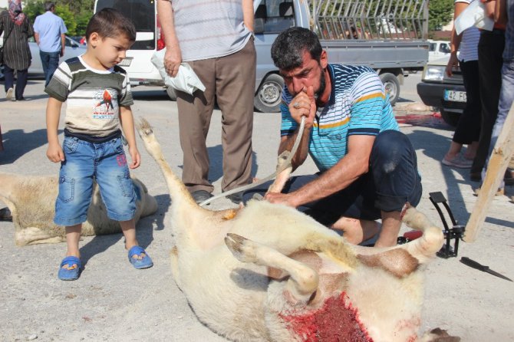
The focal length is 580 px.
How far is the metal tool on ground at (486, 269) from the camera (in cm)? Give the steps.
Edges: (460, 258), (512, 281)
Real size ≈ 38.9 cm
Size in pixels = √((512 - 460)² + (281 - 258)²) = 57 px
Depth = focal length × real size / size in pixels = 580 × 38.9 / 57 = 395.8 cm
